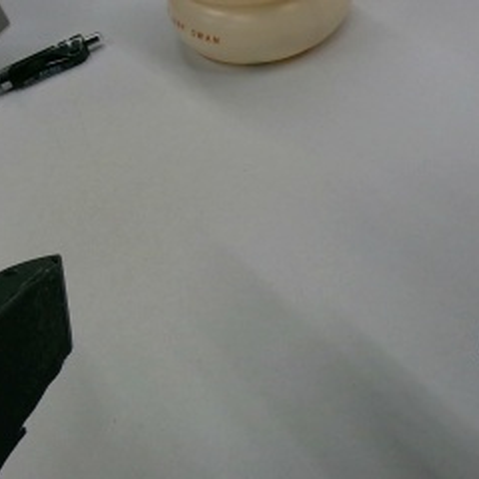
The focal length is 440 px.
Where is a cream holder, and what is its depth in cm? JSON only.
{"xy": [236, 30], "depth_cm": 21.1}
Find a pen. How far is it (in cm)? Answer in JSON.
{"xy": [60, 56], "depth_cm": 25.5}
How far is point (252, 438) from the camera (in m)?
0.13
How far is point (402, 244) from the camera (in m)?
0.16
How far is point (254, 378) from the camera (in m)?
0.14
